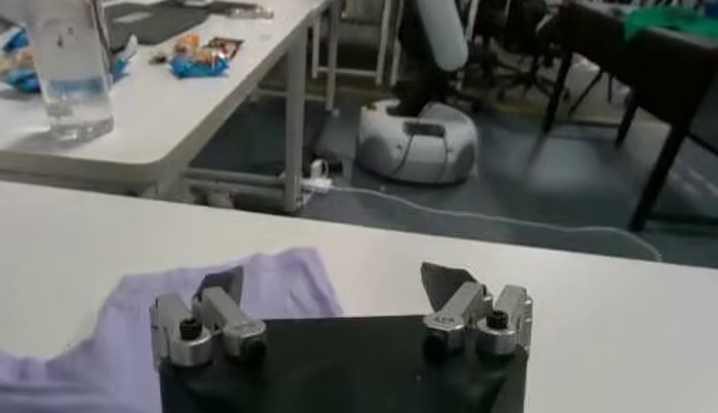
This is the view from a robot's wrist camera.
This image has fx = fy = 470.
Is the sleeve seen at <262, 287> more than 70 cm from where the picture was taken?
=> Nope
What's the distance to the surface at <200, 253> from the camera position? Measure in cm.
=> 37 cm
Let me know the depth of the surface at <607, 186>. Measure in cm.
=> 237 cm
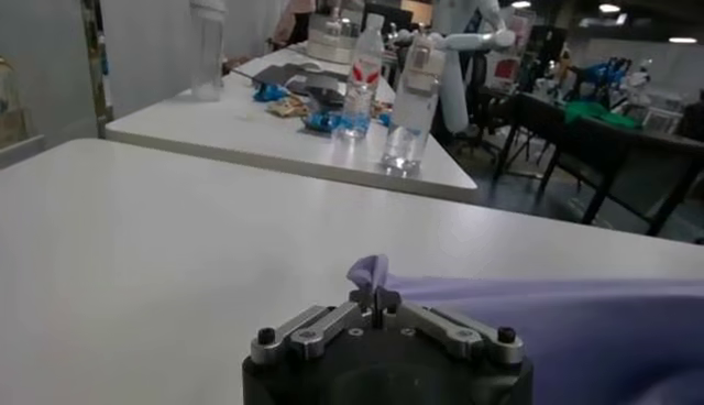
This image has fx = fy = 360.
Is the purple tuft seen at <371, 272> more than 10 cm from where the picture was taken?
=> Yep
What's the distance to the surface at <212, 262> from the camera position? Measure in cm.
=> 31 cm
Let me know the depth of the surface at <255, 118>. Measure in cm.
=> 72 cm
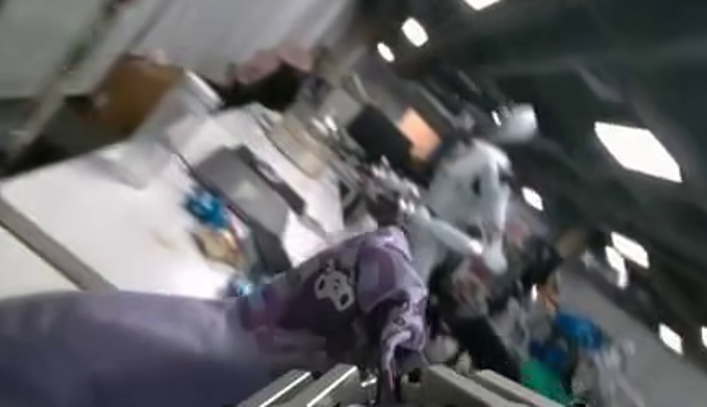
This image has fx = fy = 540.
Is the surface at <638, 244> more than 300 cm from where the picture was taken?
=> Yep
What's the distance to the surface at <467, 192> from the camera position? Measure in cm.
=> 224 cm
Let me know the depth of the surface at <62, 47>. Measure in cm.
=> 221 cm
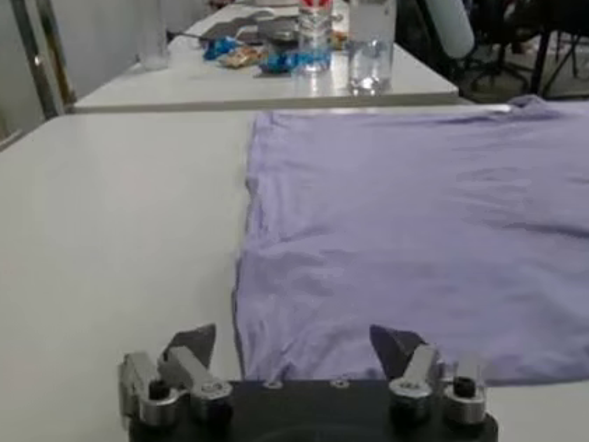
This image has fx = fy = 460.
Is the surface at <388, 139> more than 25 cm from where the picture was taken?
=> Yep
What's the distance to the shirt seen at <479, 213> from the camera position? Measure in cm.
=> 37 cm
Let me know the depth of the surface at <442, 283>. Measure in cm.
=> 30 cm
